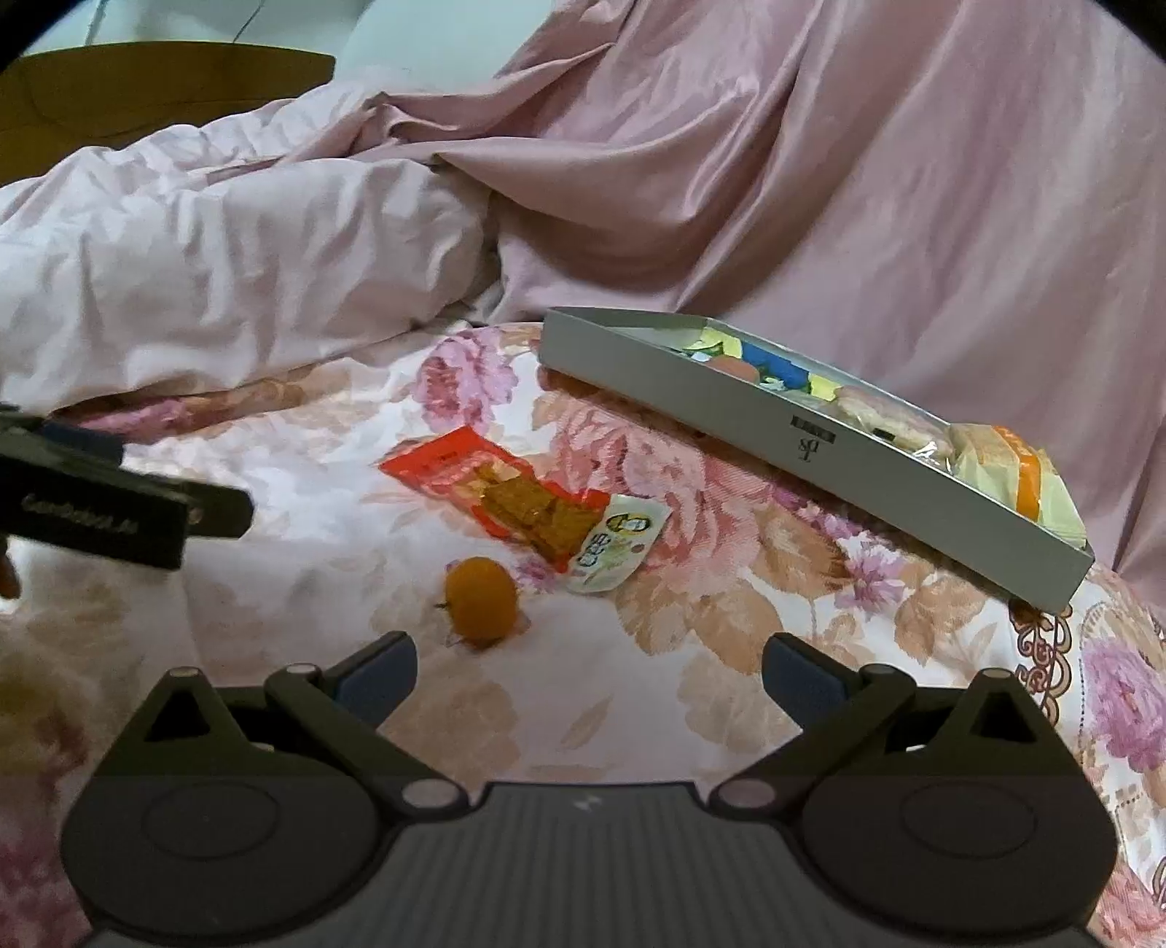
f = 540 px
Q: To get to the small orange fruit at x=482, y=599, does the grey tray at x=766, y=431 need to travel up or down in the frame?
A: down
Q: Which direction, right or left, gets the small orange fruit at x=482, y=599 over to the grey tray at x=766, y=431?
A: right
Q: To bring the grey tray at x=766, y=431 to the red snack packet at x=496, y=493, is the motion to the right or to the left in the image?
A: left
